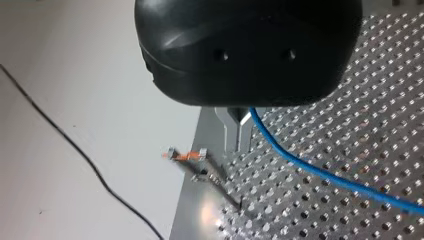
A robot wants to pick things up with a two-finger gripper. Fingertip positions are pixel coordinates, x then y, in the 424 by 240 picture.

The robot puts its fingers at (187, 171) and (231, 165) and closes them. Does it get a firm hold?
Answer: No

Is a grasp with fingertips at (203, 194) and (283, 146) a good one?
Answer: No

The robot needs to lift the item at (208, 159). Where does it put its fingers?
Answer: [[154, 166], [247, 163]]

